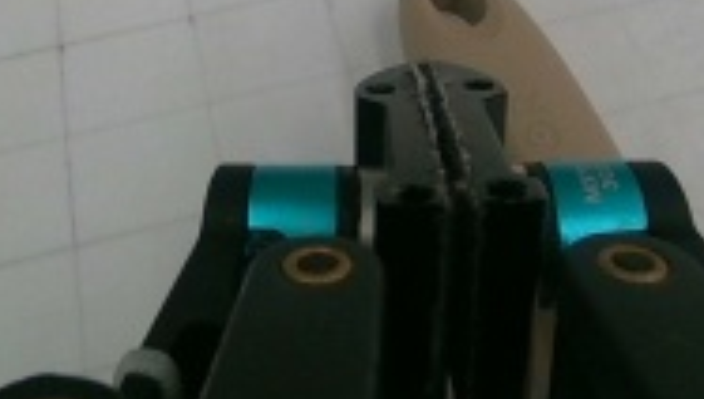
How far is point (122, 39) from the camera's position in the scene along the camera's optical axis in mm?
140

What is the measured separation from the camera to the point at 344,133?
0.129 m

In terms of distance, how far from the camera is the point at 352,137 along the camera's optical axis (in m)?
0.129

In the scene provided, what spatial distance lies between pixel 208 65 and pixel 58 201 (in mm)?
33

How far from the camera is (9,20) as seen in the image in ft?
0.471

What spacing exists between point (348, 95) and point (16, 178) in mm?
54

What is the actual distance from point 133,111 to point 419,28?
5.0 cm

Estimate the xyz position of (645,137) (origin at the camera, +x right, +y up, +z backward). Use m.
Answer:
(0.045, 0.010, -0.127)

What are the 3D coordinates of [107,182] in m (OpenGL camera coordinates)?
(-0.038, 0.003, -0.128)

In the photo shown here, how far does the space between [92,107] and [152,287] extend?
35 millimetres

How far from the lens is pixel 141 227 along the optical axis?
0.124 meters

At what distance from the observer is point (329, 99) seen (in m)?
0.133

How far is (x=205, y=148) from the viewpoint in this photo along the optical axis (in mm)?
129

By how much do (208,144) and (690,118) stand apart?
7.6 centimetres

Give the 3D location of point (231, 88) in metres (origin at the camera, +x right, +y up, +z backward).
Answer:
(-0.020, 0.019, -0.134)

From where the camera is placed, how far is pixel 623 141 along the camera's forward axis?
0.416ft

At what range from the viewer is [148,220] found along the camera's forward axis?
124 millimetres

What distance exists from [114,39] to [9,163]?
0.028 m
